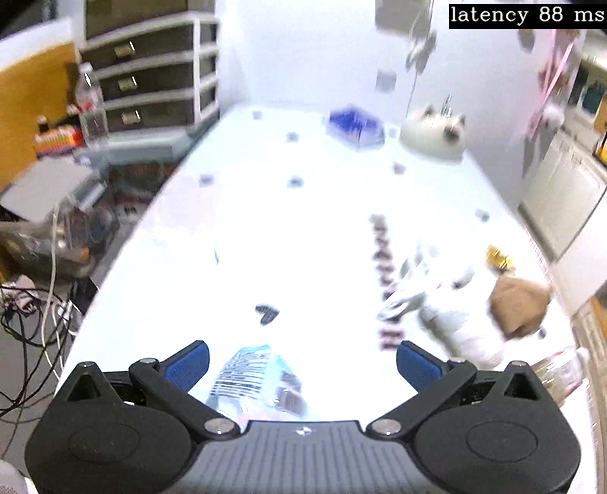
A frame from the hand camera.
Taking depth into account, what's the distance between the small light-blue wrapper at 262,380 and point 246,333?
The distance is about 8.9 centimeters.
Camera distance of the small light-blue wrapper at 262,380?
The depth is 19.1 centimeters.
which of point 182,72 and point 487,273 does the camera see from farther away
Point 182,72 is the more distant one.
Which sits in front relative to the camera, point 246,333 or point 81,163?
Should be point 246,333.
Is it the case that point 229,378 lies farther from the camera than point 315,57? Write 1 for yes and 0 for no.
0
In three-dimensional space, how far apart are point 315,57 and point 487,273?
They're about 67.9 centimeters apart.
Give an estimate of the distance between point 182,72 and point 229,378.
The distance is about 61.9 centimeters.
